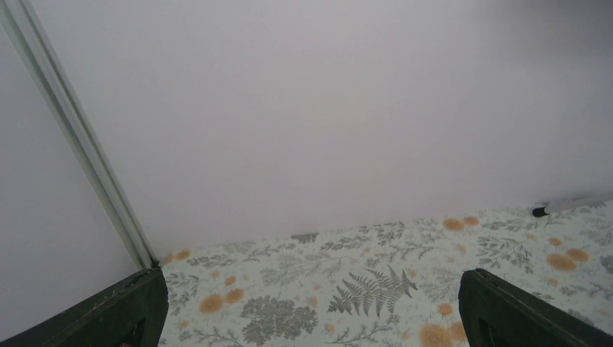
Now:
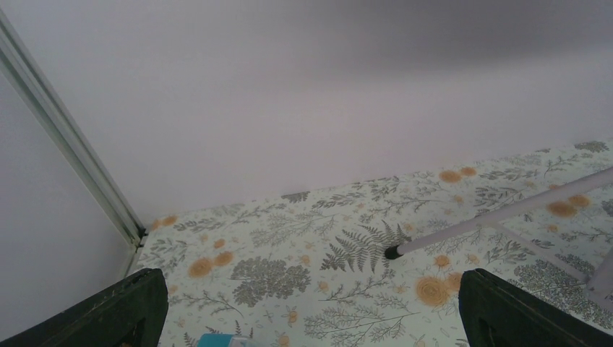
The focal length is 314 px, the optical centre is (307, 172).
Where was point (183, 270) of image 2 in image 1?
[195, 305]
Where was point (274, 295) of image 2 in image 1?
[282, 335]
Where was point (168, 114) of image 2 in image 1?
[193, 156]
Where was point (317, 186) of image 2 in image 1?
[326, 228]
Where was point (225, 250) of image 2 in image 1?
[236, 287]
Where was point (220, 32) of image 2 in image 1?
[246, 88]
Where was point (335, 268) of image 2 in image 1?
[342, 311]
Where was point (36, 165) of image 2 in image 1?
[71, 199]
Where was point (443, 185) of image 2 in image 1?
[446, 233]
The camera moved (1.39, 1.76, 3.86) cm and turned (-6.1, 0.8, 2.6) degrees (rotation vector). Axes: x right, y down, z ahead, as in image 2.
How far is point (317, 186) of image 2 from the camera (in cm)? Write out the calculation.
Same point in image 1: (326, 228)
Lens distortion: small
With the camera's turn undone = (326, 228) rotated by (6.1, -0.8, -2.6) degrees = (323, 193)
Shift in y = 193 − 186 = 7 px, too small to triangulate
Depth by eye ≈ 64.2 cm
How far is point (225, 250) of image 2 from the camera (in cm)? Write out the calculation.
Same point in image 1: (236, 287)
Lens distortion: small
With the camera's turn undone = (236, 287) rotated by (6.1, -0.8, -2.6) degrees = (238, 254)
Shift in x = 238 − 225 = 13 px
Pixels from centre = 238 − 307 = -69 px
Depth = (focal length × move right − pixels from centre × move ahead) ÷ shift = (314 × 1.39 − (-69) × 3.86) ÷ 13 = (436.46 − (-266.34)) ÷ 13 = 702.8 ÷ 13 = 54.1 cm
